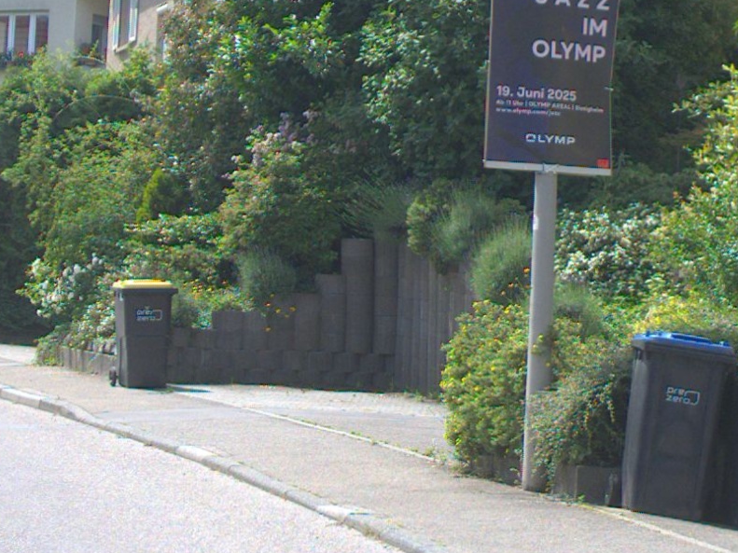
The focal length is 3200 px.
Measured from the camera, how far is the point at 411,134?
33.4 m

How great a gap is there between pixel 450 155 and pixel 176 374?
12.1ft

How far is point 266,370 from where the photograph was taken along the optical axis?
3346 centimetres

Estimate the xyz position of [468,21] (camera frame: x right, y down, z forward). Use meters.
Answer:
(1.01, -2.55, 32.30)

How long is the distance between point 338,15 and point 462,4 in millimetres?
2514

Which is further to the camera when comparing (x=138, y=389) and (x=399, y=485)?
(x=138, y=389)

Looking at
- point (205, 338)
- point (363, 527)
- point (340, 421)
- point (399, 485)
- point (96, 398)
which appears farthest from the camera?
point (205, 338)

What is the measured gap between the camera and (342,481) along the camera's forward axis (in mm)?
21697

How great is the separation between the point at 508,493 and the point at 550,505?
958 mm

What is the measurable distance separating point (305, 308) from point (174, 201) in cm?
317

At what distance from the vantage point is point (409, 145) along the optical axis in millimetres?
33453

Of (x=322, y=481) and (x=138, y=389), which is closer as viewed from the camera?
(x=322, y=481)

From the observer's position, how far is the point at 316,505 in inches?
791

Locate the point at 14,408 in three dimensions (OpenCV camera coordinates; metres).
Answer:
(-3.40, 1.26, 30.57)

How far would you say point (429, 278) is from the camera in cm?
3369

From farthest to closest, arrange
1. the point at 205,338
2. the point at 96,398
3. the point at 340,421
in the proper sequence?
1. the point at 205,338
2. the point at 96,398
3. the point at 340,421

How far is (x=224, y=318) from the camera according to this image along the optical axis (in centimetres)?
3335

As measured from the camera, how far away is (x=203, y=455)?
79.3ft

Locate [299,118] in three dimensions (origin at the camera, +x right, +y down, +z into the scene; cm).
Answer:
(-76, -171, 3490)

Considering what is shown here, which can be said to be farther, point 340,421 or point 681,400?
point 340,421

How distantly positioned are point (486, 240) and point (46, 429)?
5.84m

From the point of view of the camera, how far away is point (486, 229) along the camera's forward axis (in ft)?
104

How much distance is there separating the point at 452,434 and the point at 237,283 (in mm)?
8511
